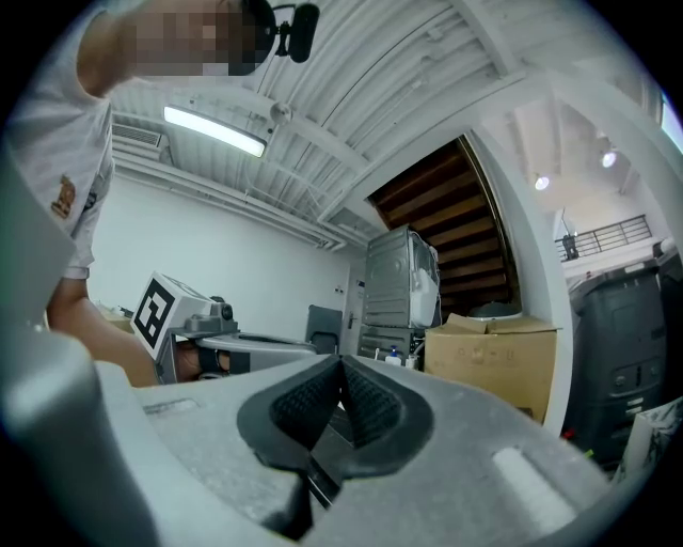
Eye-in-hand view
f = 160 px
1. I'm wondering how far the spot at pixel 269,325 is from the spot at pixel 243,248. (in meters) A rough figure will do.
1.3
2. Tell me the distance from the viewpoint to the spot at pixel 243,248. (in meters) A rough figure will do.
2.3
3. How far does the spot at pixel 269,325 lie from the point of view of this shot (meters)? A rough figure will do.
2.3
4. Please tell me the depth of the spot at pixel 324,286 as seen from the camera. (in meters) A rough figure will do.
3.0
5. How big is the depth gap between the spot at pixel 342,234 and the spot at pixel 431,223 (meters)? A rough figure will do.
1.1
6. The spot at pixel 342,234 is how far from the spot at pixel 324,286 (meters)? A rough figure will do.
1.0
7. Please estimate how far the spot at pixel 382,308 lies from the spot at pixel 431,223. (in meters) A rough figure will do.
1.4
